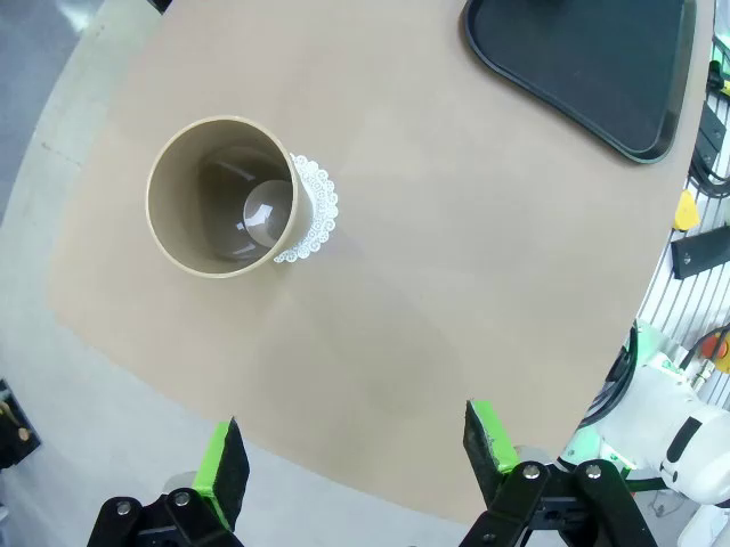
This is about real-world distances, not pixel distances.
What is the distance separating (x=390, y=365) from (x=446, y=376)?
0.178ft

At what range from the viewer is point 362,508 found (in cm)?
133.0

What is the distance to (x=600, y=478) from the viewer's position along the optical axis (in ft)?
0.282

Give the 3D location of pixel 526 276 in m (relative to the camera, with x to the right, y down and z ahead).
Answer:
(0.157, -0.005, 0.366)

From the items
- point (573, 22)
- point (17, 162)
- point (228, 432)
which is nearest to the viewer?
point (228, 432)

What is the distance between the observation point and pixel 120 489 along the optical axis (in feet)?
4.310

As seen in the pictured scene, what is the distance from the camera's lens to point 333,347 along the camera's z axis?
1.212 ft

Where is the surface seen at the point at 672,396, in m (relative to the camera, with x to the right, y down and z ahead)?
(0.408, 0.148, 0.413)

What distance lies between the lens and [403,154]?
353 millimetres

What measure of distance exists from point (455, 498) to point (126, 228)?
0.432 meters

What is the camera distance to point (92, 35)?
1.142 meters

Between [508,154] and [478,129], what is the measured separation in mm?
36

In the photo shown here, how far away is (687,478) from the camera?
12.36 inches

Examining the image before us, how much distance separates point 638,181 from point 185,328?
48.2 centimetres

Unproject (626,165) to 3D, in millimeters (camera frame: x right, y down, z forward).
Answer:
(280, -121, 356)

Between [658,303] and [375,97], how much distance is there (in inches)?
20.19

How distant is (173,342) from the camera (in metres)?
0.367

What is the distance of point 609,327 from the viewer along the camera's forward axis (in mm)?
372

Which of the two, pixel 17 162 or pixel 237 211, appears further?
pixel 17 162

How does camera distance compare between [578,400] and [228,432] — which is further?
[578,400]

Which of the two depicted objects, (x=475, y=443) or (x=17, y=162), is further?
(x=17, y=162)

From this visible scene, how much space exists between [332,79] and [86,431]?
1.591 m

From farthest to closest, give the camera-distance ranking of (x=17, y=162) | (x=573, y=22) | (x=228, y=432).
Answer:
(x=17, y=162) → (x=573, y=22) → (x=228, y=432)
